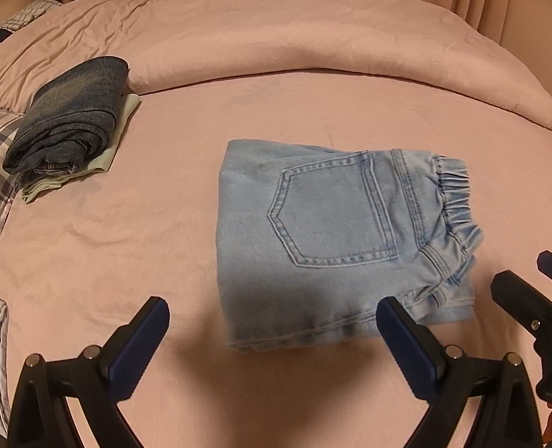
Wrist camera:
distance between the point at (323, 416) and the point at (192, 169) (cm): 28.2
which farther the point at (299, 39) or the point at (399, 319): point at (299, 39)
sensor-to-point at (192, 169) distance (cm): 27.5
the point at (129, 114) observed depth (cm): 32.0
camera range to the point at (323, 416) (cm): 15.1
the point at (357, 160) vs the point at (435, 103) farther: point at (435, 103)
